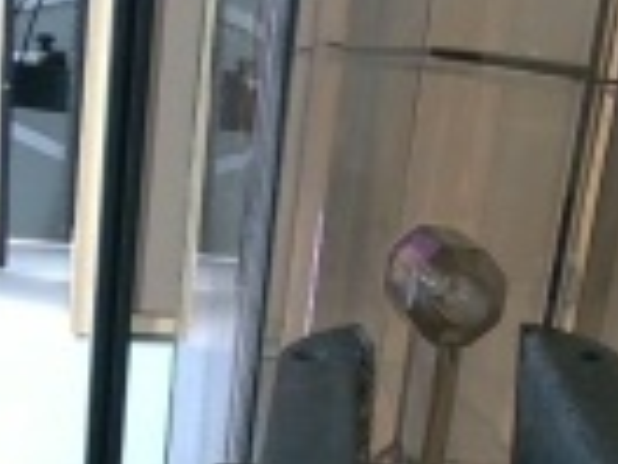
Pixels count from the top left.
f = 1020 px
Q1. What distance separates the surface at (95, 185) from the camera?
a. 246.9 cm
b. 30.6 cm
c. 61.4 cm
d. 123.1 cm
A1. d

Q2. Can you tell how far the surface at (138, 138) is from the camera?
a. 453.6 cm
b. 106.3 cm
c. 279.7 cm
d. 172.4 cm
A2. b

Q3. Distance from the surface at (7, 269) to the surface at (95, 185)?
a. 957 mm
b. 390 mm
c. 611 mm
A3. c

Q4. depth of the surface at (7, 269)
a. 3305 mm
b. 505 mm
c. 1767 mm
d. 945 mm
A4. c

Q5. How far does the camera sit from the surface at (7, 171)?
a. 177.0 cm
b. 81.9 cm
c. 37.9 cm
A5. a

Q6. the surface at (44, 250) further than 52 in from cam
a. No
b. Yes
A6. b

